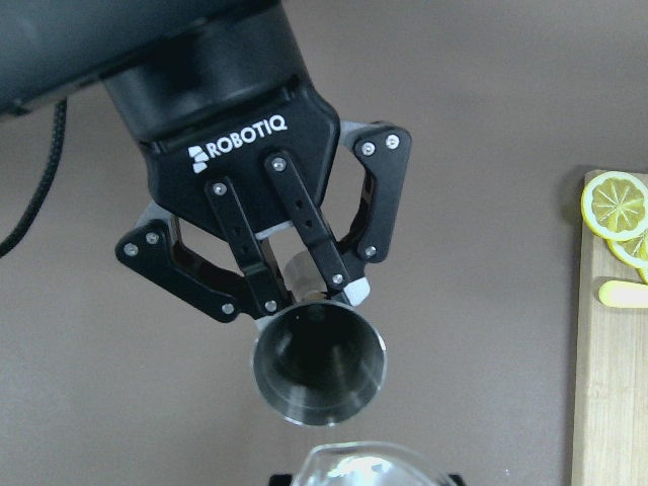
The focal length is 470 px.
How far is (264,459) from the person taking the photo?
1.284 ft

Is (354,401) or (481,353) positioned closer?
(354,401)

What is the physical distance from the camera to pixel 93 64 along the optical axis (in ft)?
0.330

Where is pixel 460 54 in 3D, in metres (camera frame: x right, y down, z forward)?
(0.121, -0.168, 0.419)

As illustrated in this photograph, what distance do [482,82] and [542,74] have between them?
55 mm

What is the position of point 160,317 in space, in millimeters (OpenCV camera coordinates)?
(-139, 64, 396)

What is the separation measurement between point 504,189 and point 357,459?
27.5 centimetres

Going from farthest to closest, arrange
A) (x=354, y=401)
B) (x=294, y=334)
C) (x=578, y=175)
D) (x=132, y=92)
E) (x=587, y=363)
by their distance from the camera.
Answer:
(x=578, y=175) > (x=587, y=363) > (x=294, y=334) > (x=354, y=401) > (x=132, y=92)

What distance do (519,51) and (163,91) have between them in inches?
14.80

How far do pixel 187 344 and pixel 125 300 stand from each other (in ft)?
0.214

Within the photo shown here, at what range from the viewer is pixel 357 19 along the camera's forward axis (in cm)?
41.8

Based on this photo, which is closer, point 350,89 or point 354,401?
point 354,401

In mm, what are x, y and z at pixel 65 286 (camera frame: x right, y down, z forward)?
(-219, 38, 395)

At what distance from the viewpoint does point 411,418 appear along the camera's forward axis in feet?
1.303

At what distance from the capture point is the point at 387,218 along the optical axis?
0.632ft

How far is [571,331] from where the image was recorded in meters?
0.406

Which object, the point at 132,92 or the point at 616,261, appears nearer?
the point at 132,92

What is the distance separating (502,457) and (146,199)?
0.375 meters

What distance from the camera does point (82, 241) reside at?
39.8 cm

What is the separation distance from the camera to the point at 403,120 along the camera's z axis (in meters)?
0.413

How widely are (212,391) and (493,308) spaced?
0.822 ft

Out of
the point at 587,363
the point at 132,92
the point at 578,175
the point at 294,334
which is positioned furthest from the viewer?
the point at 578,175

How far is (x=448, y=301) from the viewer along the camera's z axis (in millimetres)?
404
